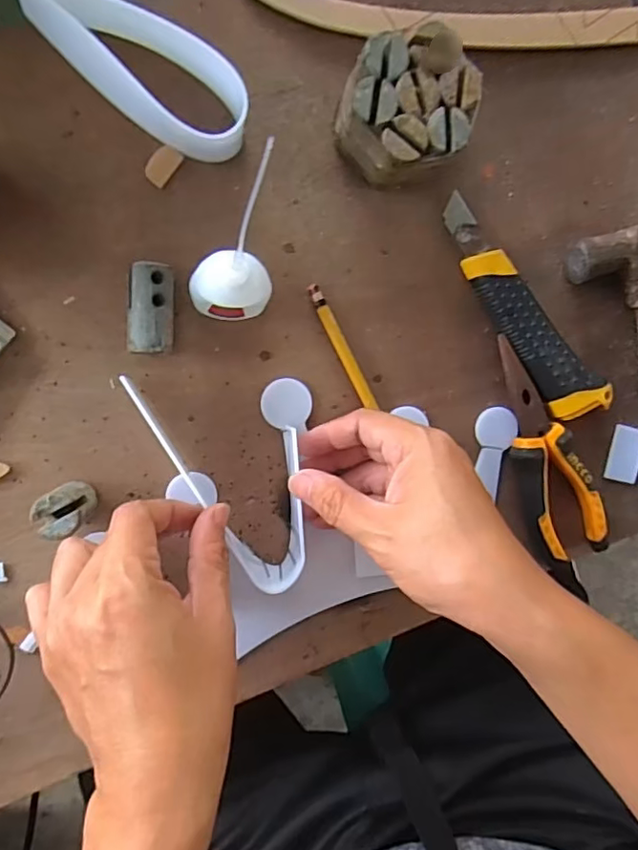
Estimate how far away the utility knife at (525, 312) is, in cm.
38.1
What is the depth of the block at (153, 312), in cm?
33.6
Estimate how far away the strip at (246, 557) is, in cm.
34.6
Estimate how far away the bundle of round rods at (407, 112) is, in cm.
33.9
